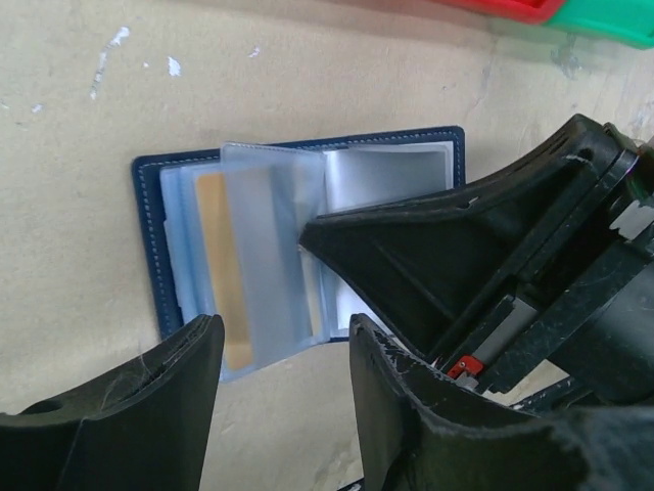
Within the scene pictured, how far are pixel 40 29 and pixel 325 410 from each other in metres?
0.217

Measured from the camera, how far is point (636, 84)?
1.191 feet

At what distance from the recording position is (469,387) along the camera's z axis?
0.162 m

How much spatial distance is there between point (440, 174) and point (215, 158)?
111mm

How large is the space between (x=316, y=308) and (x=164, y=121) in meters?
0.112

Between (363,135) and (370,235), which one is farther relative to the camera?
(363,135)

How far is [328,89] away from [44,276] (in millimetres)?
150

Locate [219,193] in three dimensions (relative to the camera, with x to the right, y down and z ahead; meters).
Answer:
(-0.047, -0.022, 0.189)

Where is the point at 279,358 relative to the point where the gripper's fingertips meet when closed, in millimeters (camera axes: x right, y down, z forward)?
(-9, 30, 71)

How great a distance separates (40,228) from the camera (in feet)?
0.520

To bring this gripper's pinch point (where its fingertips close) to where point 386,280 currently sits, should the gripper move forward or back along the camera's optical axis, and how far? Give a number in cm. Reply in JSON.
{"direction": "forward", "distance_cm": 4.0}

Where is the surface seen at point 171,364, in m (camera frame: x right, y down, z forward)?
(-0.034, 0.026, 0.093)

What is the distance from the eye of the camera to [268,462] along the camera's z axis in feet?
0.747

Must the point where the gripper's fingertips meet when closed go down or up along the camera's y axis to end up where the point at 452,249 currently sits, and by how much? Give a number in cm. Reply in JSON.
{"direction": "up", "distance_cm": 2.5}

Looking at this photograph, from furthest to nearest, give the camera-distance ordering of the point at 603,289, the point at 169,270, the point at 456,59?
the point at 456,59 → the point at 169,270 → the point at 603,289

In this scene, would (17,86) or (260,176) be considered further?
(260,176)

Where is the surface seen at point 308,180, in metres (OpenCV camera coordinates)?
(-0.009, -0.030, 0.204)

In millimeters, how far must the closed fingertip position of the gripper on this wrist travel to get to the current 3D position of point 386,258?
58

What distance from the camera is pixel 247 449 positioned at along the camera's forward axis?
0.722 feet

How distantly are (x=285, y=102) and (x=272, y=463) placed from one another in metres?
0.183

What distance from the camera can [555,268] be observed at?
0.483ft

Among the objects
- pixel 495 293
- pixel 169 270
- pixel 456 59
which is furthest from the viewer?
pixel 456 59

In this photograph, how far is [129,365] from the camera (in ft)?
0.305

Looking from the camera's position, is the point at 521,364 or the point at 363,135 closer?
the point at 521,364

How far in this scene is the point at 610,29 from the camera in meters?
0.271

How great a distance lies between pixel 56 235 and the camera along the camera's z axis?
0.161 m

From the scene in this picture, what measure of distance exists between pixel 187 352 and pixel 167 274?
92mm
